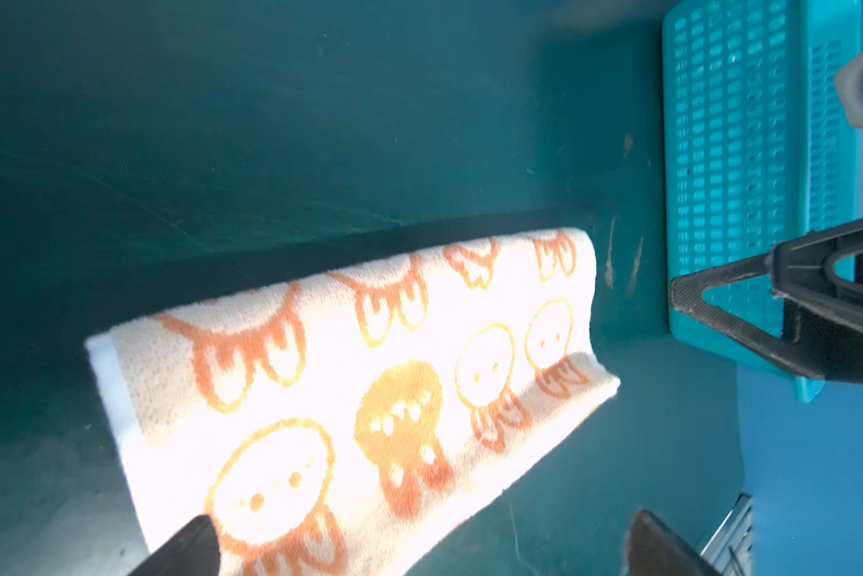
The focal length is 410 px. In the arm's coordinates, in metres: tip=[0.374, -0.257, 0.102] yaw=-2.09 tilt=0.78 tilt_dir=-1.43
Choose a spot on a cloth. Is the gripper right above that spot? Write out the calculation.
Cloth: at (334, 409)
Going straight down, the gripper lands at: (300, 420)
Error right in the image ~ 0.015 m
Error up in the image ~ 0.000 m
Image right, in the arm's axes = (cos(yaw), sin(yaw)) = (cos(-2.09), sin(-2.09)) = (-0.496, -0.868)
Image up, in the arm's axes = (-sin(yaw), cos(yaw)) = (0.868, -0.496)
Move = error right * image right + error up * image up = 0.015 * (-0.496, -0.868) + 0.000 * (0.868, -0.496) = (-0.007, -0.013) m
Target = tip + move = (0.374, -0.257) + (-0.007, -0.013) = (0.367, -0.270) m
Length of the move = sqrt((-0.007)**2 + (-0.013)**2) = 0.015 m
Lined up (within 0.02 m)? 0.015 < 0.02, so yes
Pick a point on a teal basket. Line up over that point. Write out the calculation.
Teal basket: at (763, 34)
Going straight down, the gripper lands at: (300, 420)
Error right in the image ~ 0.316 m
Error up in the image ~ 0.206 m
Image right, in the arm's axes = (cos(yaw), sin(yaw)) = (cos(-2.09), sin(-2.09)) = (-0.496, -0.868)
Image up, in the arm's axes = (-sin(yaw), cos(yaw)) = (0.868, -0.496)
Move = error right * image right + error up * image up = 0.316 * (-0.496, -0.868) + 0.206 * (0.868, -0.496) = (0.022, -0.376) m
Target = tip + move = (0.374, -0.257) + (0.022, -0.376) = (0.396, -0.633) m
Length of the move = sqrt(0.022**2 + (-0.376)**2) = 0.377 m
Lined up before the move (within 0.02 m)? 0.377 >= 0.02, so no
